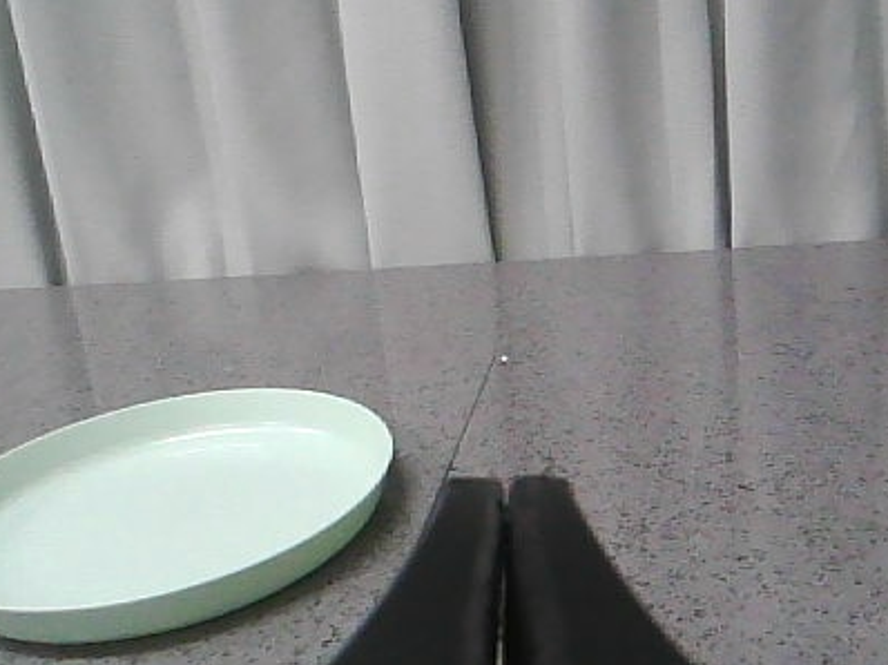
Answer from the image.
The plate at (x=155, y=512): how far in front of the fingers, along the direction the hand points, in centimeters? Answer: 30.1 cm
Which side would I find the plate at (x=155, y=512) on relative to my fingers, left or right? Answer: left
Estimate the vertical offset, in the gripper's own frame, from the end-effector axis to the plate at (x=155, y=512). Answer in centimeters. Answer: down 18.8 cm
